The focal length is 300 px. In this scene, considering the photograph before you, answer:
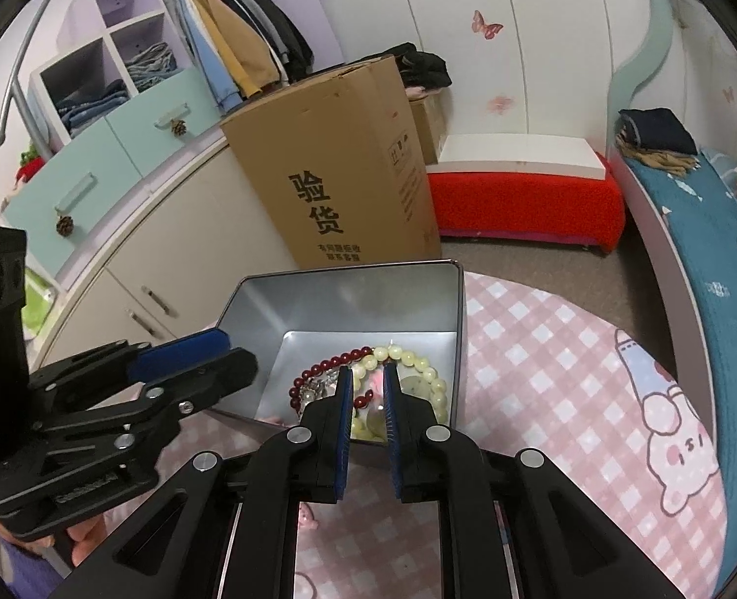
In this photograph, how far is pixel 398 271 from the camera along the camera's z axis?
16.1cm

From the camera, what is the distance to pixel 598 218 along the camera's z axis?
861mm

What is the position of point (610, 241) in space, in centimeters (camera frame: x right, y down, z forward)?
(96.0, -23.6, 90.2)

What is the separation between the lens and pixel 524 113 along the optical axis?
98.1 centimetres

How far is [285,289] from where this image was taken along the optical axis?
0.195 meters

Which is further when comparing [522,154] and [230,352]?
[522,154]

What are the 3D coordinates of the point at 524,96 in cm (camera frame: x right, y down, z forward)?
(64.8, -84.2, 92.2)

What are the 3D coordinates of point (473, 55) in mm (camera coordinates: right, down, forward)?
(423, -978, 865)

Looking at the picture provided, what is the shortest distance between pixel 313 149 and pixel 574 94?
1090 millimetres

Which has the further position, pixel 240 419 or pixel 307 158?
pixel 307 158

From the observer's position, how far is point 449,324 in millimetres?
191

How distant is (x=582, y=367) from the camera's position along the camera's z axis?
0.151 m

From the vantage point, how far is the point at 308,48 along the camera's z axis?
3.032ft

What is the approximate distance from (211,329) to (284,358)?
0.088 metres

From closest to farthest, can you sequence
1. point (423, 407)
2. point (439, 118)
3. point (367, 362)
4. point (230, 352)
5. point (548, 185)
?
point (423, 407) < point (230, 352) < point (367, 362) < point (548, 185) < point (439, 118)

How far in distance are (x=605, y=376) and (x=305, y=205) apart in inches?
33.60

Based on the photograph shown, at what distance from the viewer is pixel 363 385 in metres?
0.182

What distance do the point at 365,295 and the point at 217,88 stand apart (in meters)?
0.975

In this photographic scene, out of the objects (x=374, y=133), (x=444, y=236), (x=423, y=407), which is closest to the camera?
(x=423, y=407)

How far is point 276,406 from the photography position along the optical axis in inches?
7.90

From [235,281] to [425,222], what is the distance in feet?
2.142

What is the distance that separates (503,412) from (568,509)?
115mm

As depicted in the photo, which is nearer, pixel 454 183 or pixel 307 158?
pixel 307 158
